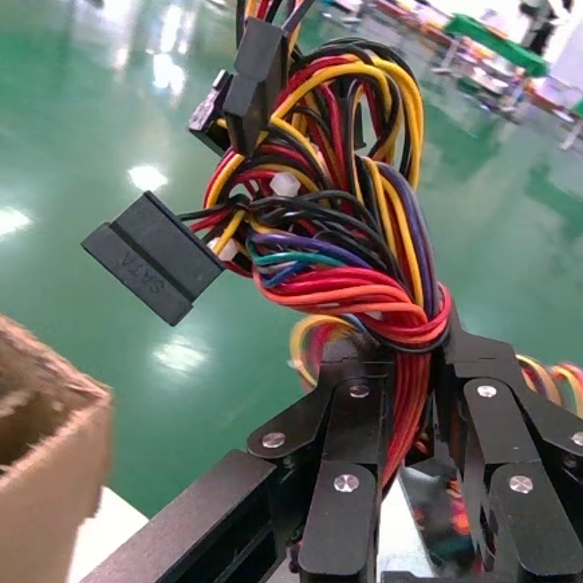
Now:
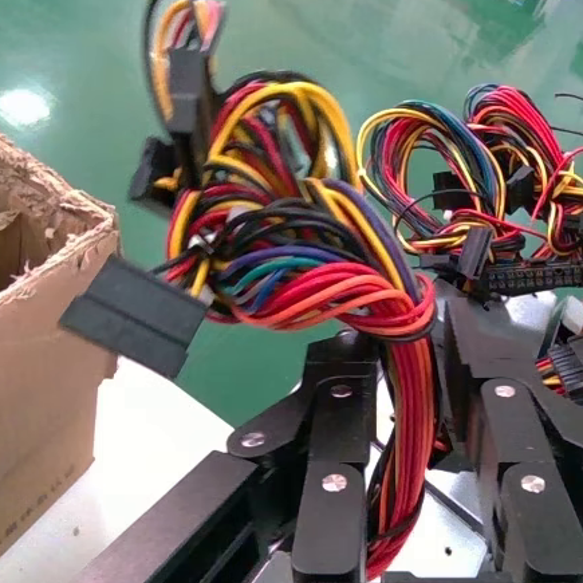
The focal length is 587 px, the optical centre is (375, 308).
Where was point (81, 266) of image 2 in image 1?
[86, 437]
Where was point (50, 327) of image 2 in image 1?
[56, 486]
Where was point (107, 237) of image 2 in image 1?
[106, 413]
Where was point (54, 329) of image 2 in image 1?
[59, 487]
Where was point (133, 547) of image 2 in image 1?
on the gripper
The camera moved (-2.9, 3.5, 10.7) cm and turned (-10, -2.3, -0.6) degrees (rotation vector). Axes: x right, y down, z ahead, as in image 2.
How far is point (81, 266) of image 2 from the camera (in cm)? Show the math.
Match in image 1: (86, 437)
Lens distortion: small
Without the rotation = (86, 437) rotated by (10, 2.3, 0.6) degrees = (120, 328)
Parallax in y = 328 - 266 = 62 px
Pixels from centre = 328 - 308 = 20 px
Depth = (focal length * move down - pixels from centre * move ahead) / parallax = (587 * 3.5 - 20 * 10.7) / 62 = (2054.5 - 214) / 62 = 1840.5 / 62 = 29.7 cm
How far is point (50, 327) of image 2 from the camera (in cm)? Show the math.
Match in image 1: (56, 486)
Lens distortion: small
Without the rotation = (56, 486) rotated by (10, 2.3, 0.6) degrees = (95, 373)
Parallax in y = 373 - 327 = 46 px
Pixels from centre = 373 - 308 = 65 px
Depth = (focal length * move down - pixels from centre * move ahead) / parallax = (587 * 3.5 - 65 * 10.7) / 46 = (2054.5 - 695.5) / 46 = 1359 / 46 = 29.5 cm
